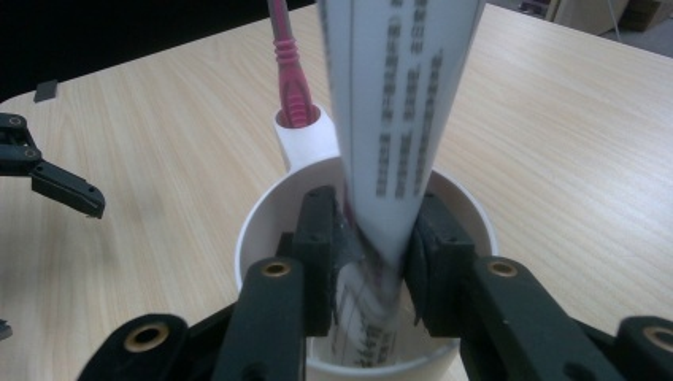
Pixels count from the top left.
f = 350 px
which one is more distant pixel (x=627, y=35) or pixel (x=157, y=234) pixel (x=627, y=35)
how far is pixel (x=238, y=72) from pixel (x=575, y=292) in real life
Measure in cm. 36.2 cm
distance camera pixel (x=96, y=332)
Measure in cm. 19.2 cm
Length of the straight line joining pixel (x=627, y=35) and pixel (x=96, y=332), in cm? 244.3 cm
how much deeper in the frame is pixel (x=259, y=50) than pixel (x=669, y=253)
Measure in cm. 22.2 cm
What is the depth value of pixel (x=575, y=292), in cm? 18.6 cm
What's the z-distance of pixel (x=238, y=72) from the camera, in cm? 38.4 cm
If you measured straight from pixel (x=259, y=50) to pixel (x=669, y=253) with a ruler, what would you get, in cm? 41.5 cm
